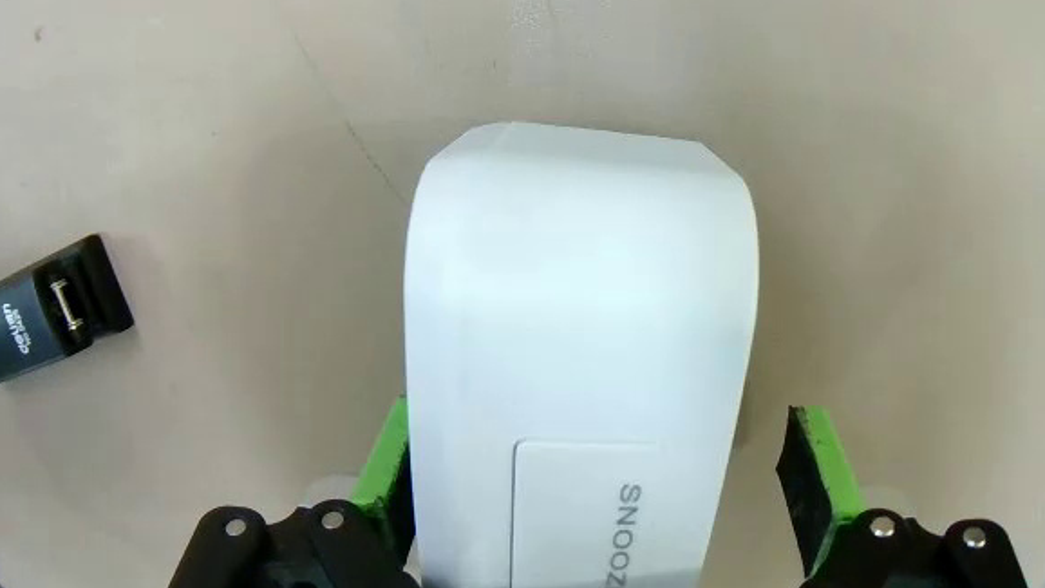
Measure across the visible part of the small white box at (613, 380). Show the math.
Actual size ≈ 4.7 cm
Edge pixels: (406, 377), (744, 382)
Size in the image = √((744 - 406)² + (382 - 377)²) = 338 px
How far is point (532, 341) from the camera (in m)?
0.08
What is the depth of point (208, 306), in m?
0.17
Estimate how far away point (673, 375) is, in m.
0.09
